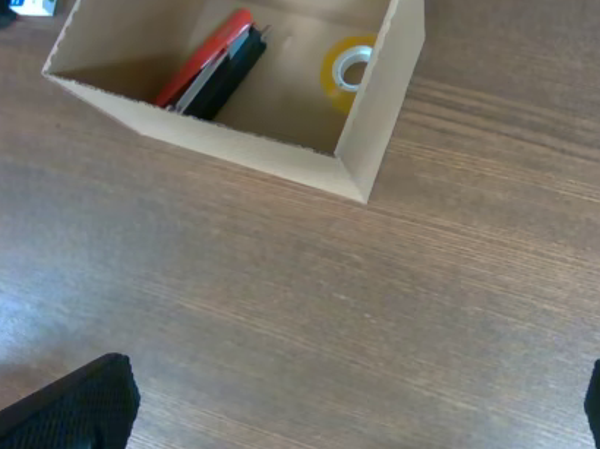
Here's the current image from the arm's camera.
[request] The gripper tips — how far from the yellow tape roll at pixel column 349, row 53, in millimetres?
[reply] Approximately 288 millimetres
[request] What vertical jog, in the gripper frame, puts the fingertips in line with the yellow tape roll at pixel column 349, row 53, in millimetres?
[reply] Up by 28 millimetres
